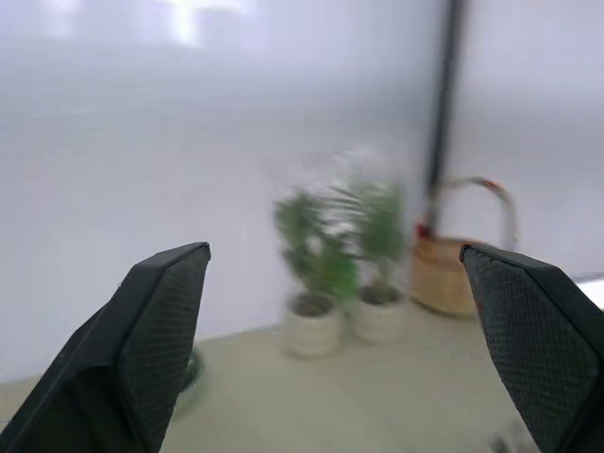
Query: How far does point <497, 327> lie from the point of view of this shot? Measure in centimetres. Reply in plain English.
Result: Its depth is about 8.7 cm.
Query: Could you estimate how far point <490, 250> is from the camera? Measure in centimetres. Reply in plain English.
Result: 9.2 cm or so.
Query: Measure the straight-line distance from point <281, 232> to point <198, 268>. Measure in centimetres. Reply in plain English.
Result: Close to 49.1 cm.
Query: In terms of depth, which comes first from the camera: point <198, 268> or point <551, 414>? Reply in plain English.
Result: Point <551, 414> is closer.
